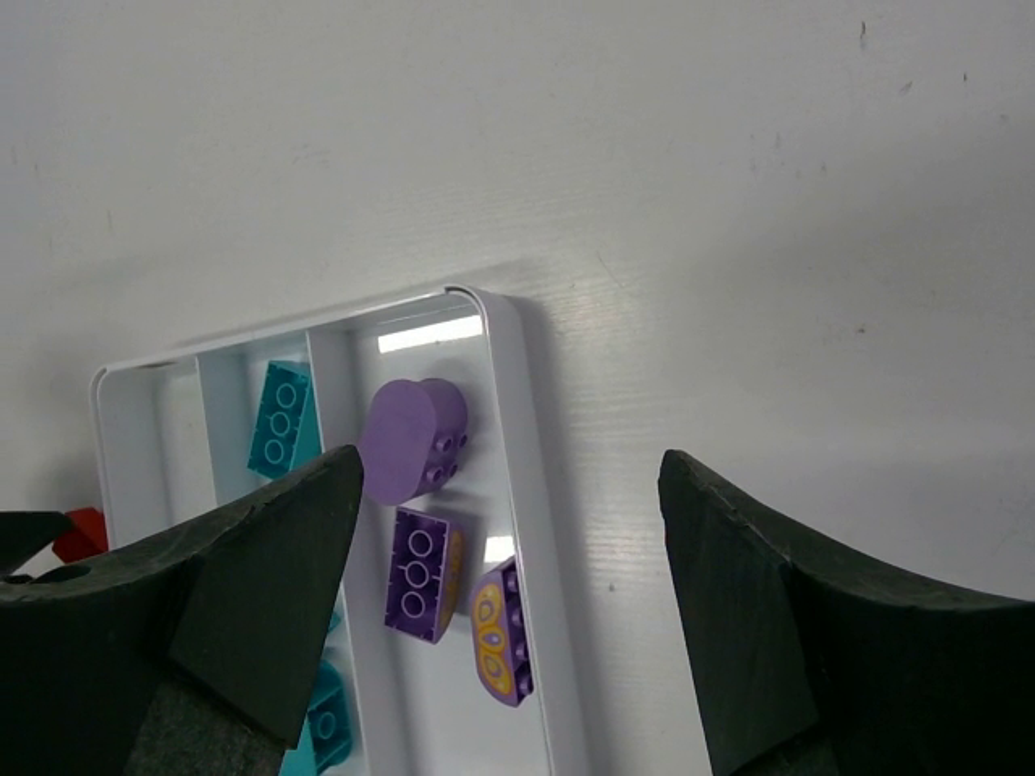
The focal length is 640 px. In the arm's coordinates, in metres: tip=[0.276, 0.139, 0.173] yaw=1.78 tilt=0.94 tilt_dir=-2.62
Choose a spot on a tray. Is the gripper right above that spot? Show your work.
Tray: pixel (173, 413)
Spot straight below the gripper: (659, 423)
Error right in the picture ≈ -0.311 m
Error up in the picture ≈ 0.002 m
Picture right, in the arm's axes = (cos(yaw), sin(yaw)) = (cos(1.78), sin(1.78)) = (-0.208, 0.978)
Picture up, in the arm's axes = (-sin(yaw), cos(yaw)) = (-0.978, -0.208)
Move = error right * picture right + error up * picture up = -0.311 * (-0.208, 0.978) + 0.002 * (-0.978, -0.208) = (0.063, -0.305) m
Target = tip + move = (0.276, 0.139) + (0.063, -0.305) = (0.339, -0.166) m
Length of the move = sqrt(0.063^2 + (-0.305)^2) = 0.311 m
Lined up (within 0.02 m)? 0.311 >= 0.02, so no
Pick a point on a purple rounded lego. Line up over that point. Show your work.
Purple rounded lego: pixel (502, 647)
Spot straight below the gripper: (659, 423)
Error right in the picture ≈ -0.065 m
Error up in the picture ≈ -0.102 m
Picture right, in the arm's axes = (cos(yaw), sin(yaw)) = (cos(1.78), sin(1.78)) = (-0.208, 0.978)
Picture up, in the arm's axes = (-sin(yaw), cos(yaw)) = (-0.978, -0.208)
Move = error right * picture right + error up * picture up = -0.065 * (-0.208, 0.978) + (-0.102) * (-0.978, -0.208) = (0.113, -0.042) m
Target = tip + move = (0.276, 0.139) + (0.113, -0.042) = (0.389, 0.097) m
Length of the move = sqrt(0.113^2 + (-0.042)^2) = 0.121 m
Already lined up (within 0.02 m)? 0.121 >= 0.02, so no
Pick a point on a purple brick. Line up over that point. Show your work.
Purple brick: pixel (429, 542)
Spot straight below the gripper: (659, 423)
Error right in the picture ≈ -0.115 m
Error up in the picture ≈ -0.062 m
Picture right, in the arm's axes = (cos(yaw), sin(yaw)) = (cos(1.78), sin(1.78)) = (-0.208, 0.978)
Picture up, in the arm's axes = (-sin(yaw), cos(yaw)) = (-0.978, -0.208)
Move = error right * picture right + error up * picture up = -0.115 * (-0.208, 0.978) + (-0.062) * (-0.978, -0.208) = (0.085, -0.100) m
Target = tip + move = (0.276, 0.139) + (0.085, -0.100) = (0.361, 0.039) m
Length of the move = sqrt(0.085^2 + (-0.100)^2) = 0.131 m
Already lined up (within 0.02 m)? 0.131 >= 0.02, so no
